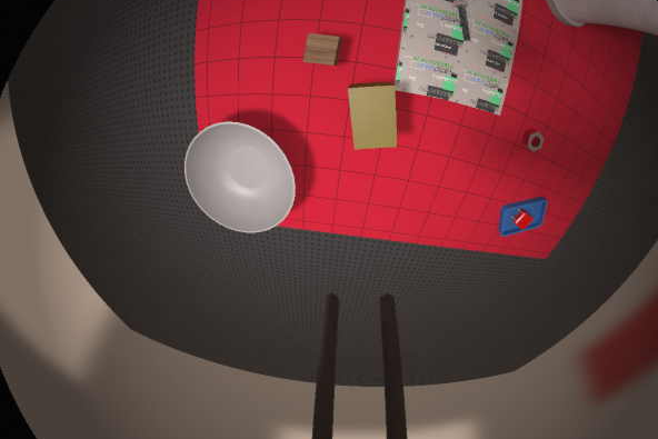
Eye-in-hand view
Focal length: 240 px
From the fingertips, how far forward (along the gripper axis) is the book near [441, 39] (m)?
0.250

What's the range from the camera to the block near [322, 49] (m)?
0.208

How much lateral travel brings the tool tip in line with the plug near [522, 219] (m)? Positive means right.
+0.320

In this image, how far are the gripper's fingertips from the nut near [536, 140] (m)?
0.391

